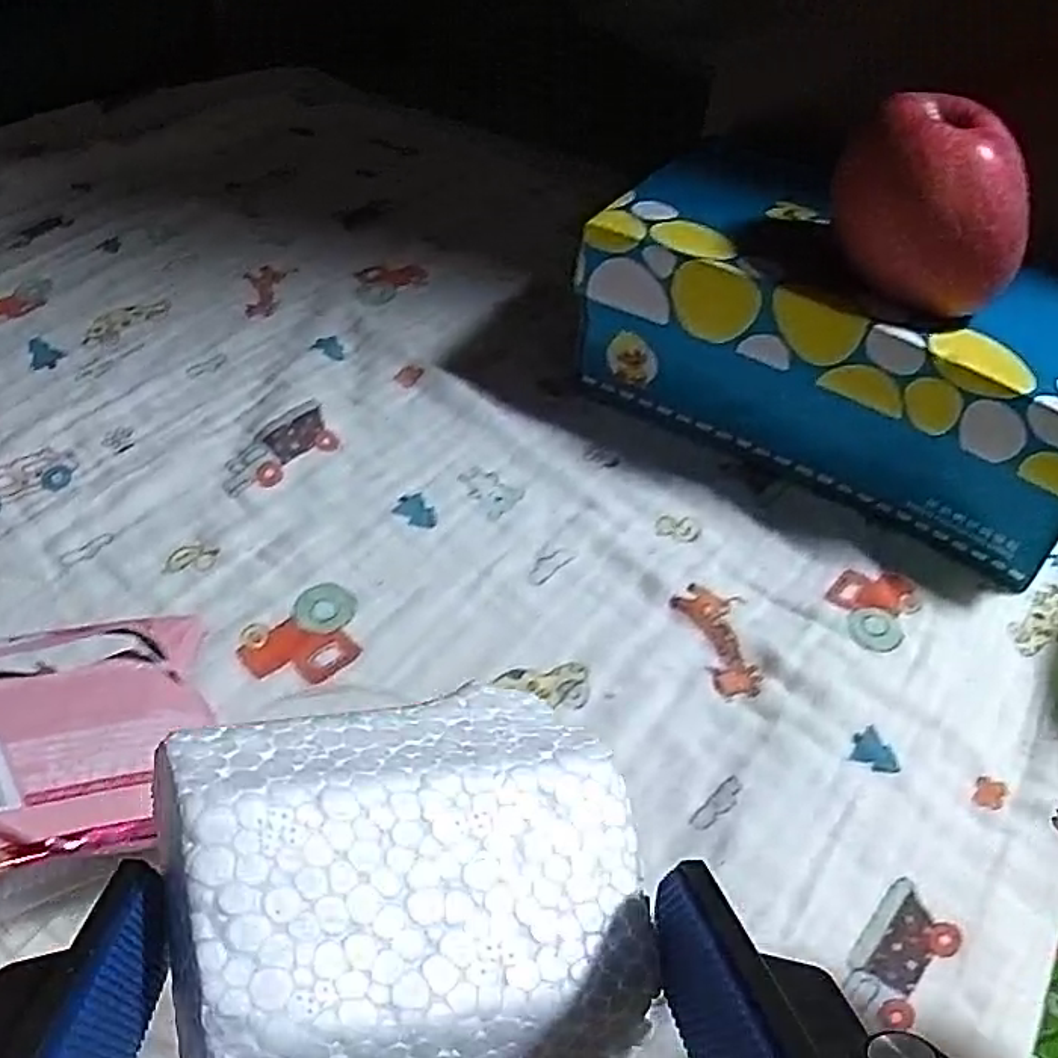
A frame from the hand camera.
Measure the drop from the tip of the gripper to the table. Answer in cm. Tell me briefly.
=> The tips are 10.5cm up.
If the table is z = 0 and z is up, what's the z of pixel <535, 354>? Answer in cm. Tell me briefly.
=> Its height is 0.0cm.
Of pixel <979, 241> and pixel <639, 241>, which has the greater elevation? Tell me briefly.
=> It's pixel <979, 241>.
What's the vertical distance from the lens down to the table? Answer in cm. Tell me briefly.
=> It's 22.8cm up.
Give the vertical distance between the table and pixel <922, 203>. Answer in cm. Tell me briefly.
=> Its height is 13.3cm.
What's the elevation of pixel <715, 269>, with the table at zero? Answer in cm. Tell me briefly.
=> Its height is 8.1cm.
